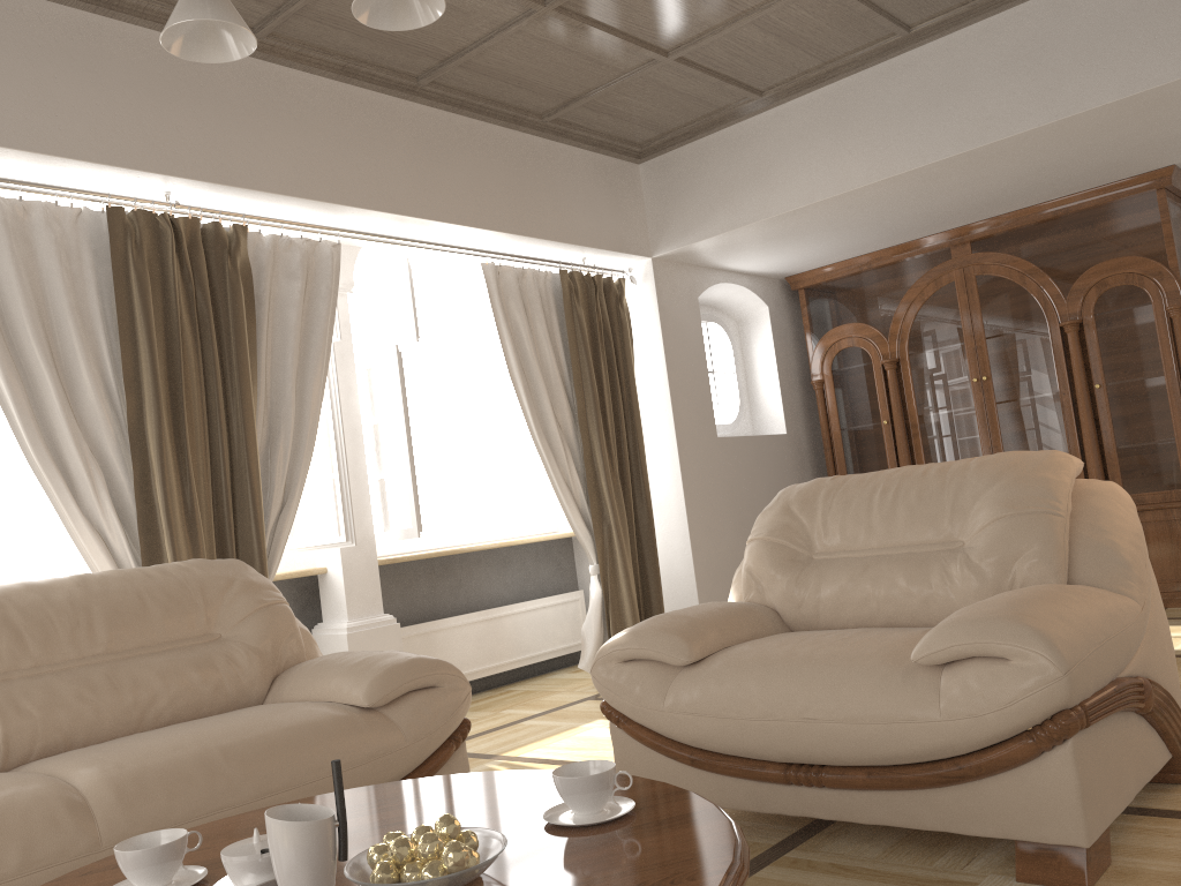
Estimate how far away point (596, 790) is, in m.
1.607
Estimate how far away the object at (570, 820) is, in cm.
164.4
